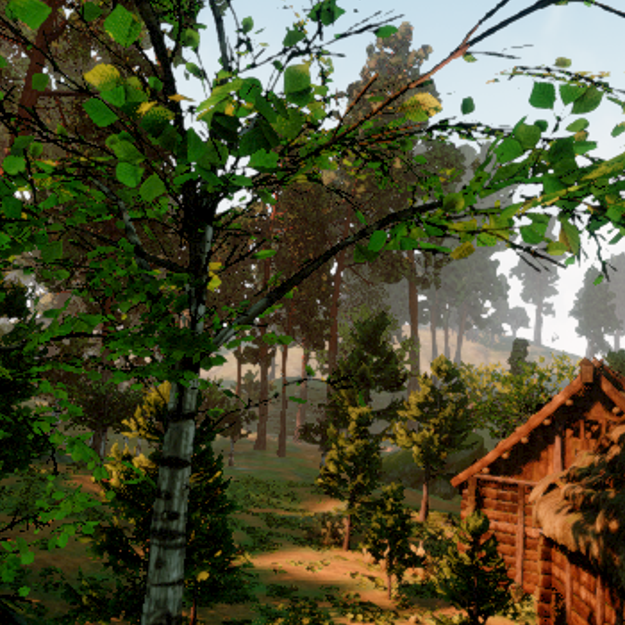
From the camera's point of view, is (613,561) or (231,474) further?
(231,474)

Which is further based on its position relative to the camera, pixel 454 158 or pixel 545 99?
pixel 454 158

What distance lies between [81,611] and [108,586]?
6.53m

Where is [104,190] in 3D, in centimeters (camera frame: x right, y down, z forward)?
(-314, -182, 849)

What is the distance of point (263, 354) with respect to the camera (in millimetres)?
57589

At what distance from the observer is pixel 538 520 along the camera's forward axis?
15230 millimetres

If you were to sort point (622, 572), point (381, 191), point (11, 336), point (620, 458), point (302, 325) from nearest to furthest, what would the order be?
point (622, 572) < point (620, 458) < point (11, 336) < point (302, 325) < point (381, 191)

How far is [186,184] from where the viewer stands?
20.0ft

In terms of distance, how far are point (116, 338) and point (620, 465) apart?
12.6 m

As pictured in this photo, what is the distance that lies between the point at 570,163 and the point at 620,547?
7652 millimetres

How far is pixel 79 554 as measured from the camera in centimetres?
1919

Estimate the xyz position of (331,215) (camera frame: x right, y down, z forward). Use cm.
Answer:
(188, -1071, 6384)

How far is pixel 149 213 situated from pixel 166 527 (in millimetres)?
4416

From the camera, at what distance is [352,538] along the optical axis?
26.7m

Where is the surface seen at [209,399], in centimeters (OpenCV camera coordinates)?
(-987, 826, 5354)

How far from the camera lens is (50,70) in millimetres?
78494

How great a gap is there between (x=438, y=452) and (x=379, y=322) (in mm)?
9963

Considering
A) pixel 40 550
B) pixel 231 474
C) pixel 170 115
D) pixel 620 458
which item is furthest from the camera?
pixel 231 474

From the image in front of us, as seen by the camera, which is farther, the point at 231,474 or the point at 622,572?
the point at 231,474

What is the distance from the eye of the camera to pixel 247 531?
25444mm

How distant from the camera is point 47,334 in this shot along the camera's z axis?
15.9 ft

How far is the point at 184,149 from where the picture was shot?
205 inches

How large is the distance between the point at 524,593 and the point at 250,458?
117ft
